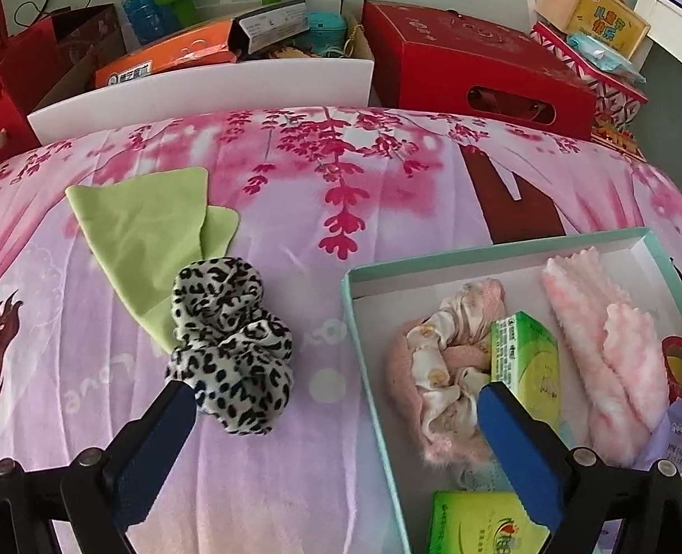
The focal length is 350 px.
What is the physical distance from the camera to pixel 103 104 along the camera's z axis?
27.0cm

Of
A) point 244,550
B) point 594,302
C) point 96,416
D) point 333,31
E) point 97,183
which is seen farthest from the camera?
point 333,31

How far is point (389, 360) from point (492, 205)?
0.519 feet

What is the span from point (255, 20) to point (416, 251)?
28.0cm

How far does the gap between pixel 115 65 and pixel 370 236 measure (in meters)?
0.391

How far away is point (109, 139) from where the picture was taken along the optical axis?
26.4cm

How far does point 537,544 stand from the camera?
3.77 inches

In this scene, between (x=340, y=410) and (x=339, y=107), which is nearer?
(x=340, y=410)

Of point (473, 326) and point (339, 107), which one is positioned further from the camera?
point (339, 107)

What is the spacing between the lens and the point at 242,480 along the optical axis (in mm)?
139

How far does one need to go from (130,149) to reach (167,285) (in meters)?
0.162

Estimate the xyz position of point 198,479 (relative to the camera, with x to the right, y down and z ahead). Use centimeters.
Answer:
(-6.9, 9.9, 13.6)

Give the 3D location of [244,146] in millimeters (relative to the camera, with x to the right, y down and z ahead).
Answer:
(-79, -107, 260)

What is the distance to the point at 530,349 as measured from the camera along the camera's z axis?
0.471 ft

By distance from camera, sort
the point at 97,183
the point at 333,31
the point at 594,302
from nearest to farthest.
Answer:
1. the point at 594,302
2. the point at 97,183
3. the point at 333,31

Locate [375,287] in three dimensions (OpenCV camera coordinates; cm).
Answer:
(1.9, 0.6, 19.0)

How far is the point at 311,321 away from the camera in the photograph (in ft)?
0.614

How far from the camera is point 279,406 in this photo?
0.141 metres

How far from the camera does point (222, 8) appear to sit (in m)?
0.432

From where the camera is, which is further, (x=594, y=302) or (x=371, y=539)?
(x=594, y=302)

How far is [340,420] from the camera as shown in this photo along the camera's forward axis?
0.526ft

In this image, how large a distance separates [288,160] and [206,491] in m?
0.228

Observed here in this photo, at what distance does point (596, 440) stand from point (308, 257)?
0.213m
